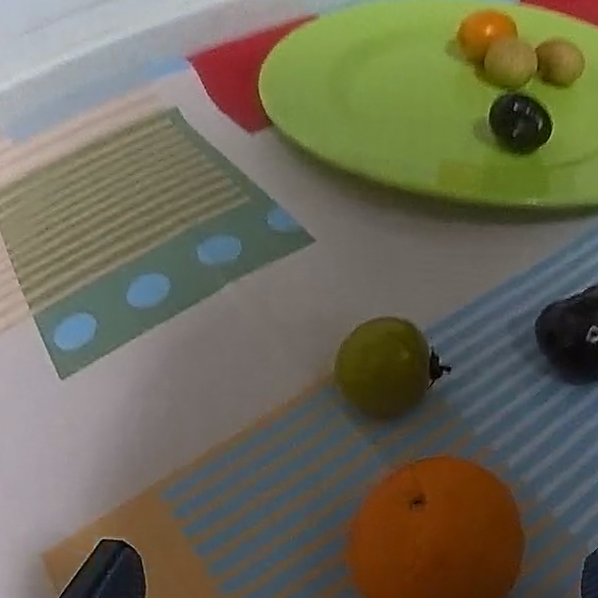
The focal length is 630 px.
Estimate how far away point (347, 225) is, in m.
0.235
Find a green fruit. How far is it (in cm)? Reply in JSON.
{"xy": [383, 367], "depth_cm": 17.0}
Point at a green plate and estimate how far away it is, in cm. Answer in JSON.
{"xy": [371, 98], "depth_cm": 28.3}
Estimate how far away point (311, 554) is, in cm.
16.0
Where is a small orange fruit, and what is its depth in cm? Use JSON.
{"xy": [488, 34], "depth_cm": 29.0}
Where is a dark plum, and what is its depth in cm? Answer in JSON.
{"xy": [521, 123], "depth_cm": 24.0}
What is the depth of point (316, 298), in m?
0.213
